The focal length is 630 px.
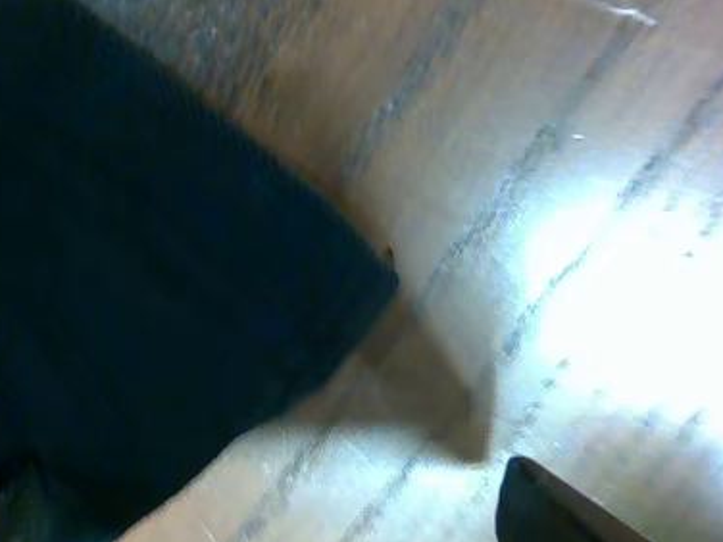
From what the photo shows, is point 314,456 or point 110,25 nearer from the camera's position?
point 110,25

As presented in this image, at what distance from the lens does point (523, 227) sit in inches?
3.64

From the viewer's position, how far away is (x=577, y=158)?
0.090 m

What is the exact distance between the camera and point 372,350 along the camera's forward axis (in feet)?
0.315

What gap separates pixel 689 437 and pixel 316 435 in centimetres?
6.1

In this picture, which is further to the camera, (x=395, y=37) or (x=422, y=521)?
(x=422, y=521)

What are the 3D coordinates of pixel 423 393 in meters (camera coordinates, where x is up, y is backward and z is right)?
(-0.019, -0.100, 0.009)

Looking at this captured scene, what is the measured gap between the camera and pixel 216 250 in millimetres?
81

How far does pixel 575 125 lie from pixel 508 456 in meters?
0.053

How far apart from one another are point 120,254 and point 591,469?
8.4cm

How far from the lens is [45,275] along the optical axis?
0.080m

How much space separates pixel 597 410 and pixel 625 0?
60mm

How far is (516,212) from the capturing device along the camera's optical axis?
0.092m

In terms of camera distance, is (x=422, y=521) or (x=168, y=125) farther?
(x=422, y=521)

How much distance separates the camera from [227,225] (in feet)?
0.265

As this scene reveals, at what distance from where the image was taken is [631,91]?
0.088 m

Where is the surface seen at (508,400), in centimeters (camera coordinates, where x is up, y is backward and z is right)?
(-2.1, -10.3, 2.3)

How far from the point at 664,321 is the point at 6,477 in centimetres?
9.7

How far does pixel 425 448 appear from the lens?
0.104m

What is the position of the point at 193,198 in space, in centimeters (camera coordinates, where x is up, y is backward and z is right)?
(0.9, -7.9, -2.2)
